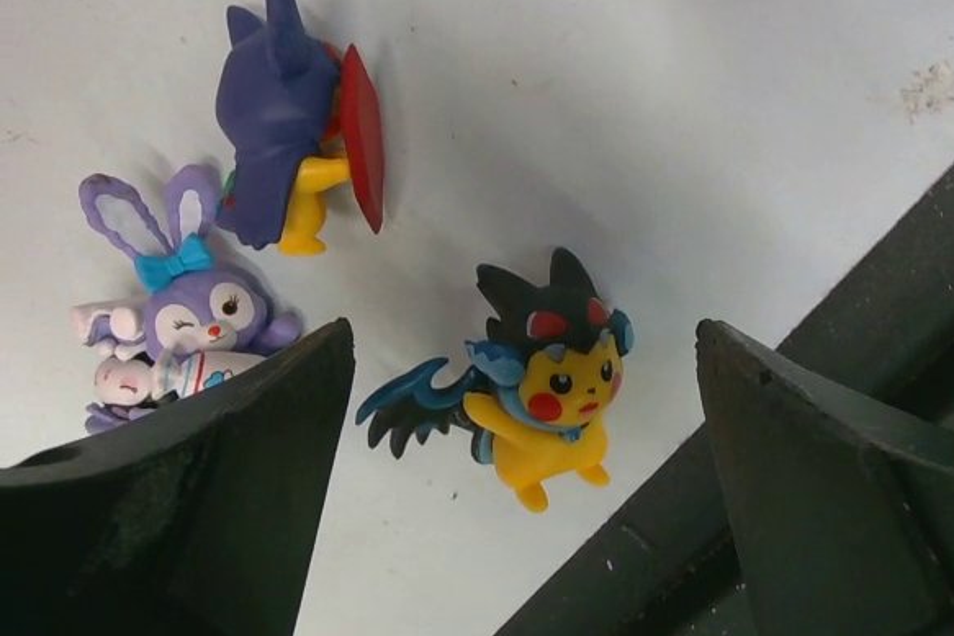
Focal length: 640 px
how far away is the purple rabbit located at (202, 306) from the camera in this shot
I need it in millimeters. 199
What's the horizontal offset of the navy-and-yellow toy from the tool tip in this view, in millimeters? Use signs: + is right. 3
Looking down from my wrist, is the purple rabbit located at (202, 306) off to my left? yes
